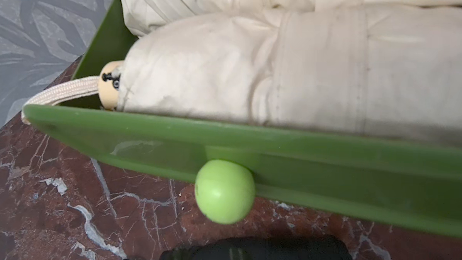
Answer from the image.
1. Is the axis the gripper points along within 4cm of the knob at (225, 190)?
yes
2. If the camera-carrying gripper advances 2cm, do the fingertips travel past the point even with the knob at (225, 190)?
yes
